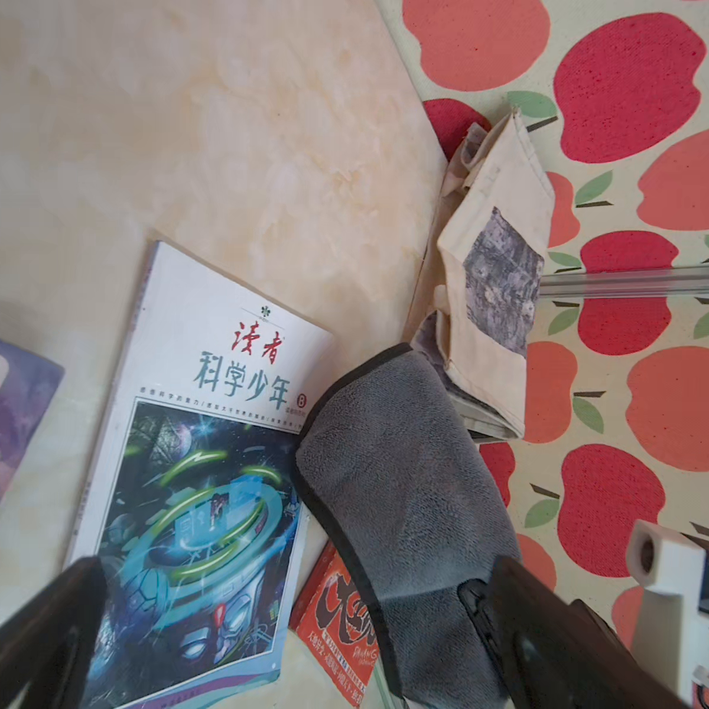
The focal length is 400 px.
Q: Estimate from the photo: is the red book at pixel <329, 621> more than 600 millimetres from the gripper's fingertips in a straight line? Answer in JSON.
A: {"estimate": false}
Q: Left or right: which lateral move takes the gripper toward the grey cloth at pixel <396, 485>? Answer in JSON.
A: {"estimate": "right"}
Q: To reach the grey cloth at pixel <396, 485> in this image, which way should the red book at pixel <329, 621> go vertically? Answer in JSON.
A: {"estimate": "up"}
